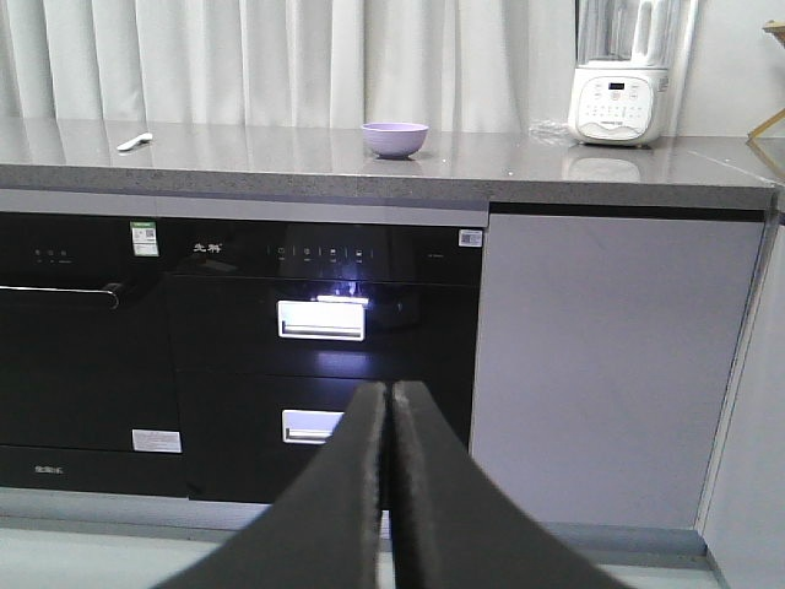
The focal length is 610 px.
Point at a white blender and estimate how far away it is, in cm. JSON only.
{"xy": [626, 36], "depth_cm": 136.5}
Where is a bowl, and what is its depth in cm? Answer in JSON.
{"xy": [390, 140], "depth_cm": 113.7}
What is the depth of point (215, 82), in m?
1.611
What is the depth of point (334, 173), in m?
1.040
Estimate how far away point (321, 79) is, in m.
1.597
